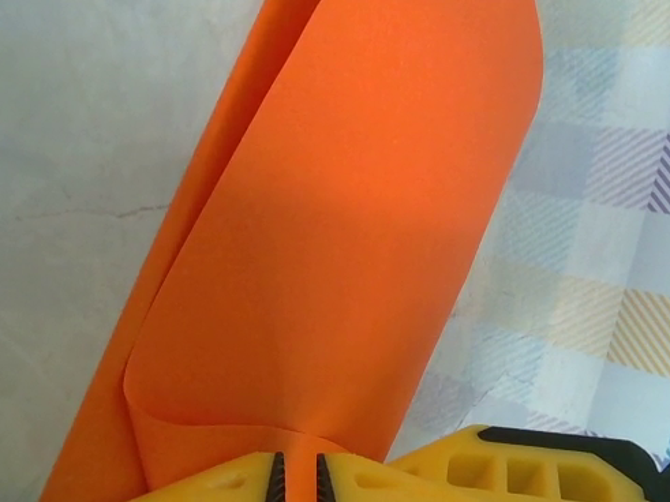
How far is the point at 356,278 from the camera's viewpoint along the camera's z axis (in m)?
0.104

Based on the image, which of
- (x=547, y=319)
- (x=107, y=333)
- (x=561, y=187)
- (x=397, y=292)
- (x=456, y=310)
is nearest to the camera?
(x=107, y=333)

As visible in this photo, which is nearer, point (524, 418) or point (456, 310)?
point (456, 310)

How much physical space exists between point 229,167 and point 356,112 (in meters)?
0.030

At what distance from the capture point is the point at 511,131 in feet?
0.508

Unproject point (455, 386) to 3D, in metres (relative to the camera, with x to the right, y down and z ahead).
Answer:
(0.039, 0.045, 0.178)

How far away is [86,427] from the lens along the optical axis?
0.206 ft

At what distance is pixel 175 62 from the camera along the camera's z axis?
6.3 cm

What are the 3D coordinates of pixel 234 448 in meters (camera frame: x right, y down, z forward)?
(-0.016, 0.032, 0.085)

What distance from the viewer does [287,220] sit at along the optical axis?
8.5 cm

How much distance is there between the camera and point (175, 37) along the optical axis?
62mm

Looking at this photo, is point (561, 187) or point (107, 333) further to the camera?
point (561, 187)

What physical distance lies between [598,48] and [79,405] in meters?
0.246

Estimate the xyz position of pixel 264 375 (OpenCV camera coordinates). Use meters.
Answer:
(-0.012, 0.021, 0.088)

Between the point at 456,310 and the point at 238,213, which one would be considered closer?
the point at 238,213

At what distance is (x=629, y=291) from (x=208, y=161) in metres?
0.654

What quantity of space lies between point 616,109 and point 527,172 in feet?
0.479

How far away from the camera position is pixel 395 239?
113 mm

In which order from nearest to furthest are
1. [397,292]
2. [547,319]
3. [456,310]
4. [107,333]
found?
[107,333] < [397,292] < [456,310] < [547,319]

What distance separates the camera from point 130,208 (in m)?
0.062

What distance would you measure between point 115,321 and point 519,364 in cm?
22.1

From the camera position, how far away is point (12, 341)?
0.053 meters

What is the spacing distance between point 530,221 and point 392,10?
13.3 centimetres
